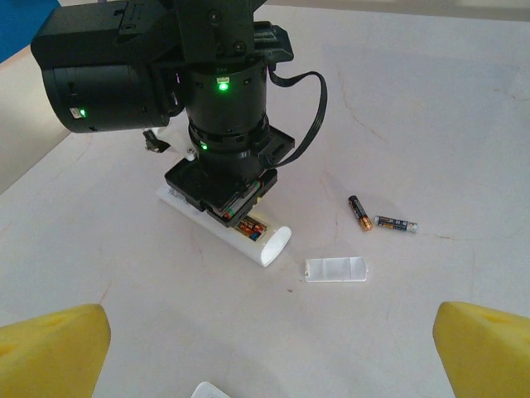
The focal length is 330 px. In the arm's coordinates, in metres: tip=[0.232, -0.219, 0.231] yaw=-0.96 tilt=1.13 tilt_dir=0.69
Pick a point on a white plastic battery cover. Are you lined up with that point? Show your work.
White plastic battery cover: at (346, 269)
Going straight down, the gripper lands: below the picture
Offset right in the picture ~ 0.038 m
Offset up in the picture ~ 0.115 m
Picture right, in the arm's axes = (cos(yaw), sin(yaw)) = (cos(-0.96), sin(-0.96)) = (0.574, -0.819)
Picture up, in the arm's axes = (-sin(yaw), cos(yaw)) = (0.819, 0.574)
Move = offset right * picture right + offset up * picture up = 0.038 * (0.574, -0.819) + 0.115 * (0.819, 0.574) = (0.116, 0.035) m
Goal = tip + move = (0.232, -0.219) + (0.116, 0.035) = (0.348, -0.184) m
Length of the move = sqrt(0.116**2 + 0.035**2) = 0.121 m
Lined up (within 0.02 m)? 0.121 >= 0.02, so no
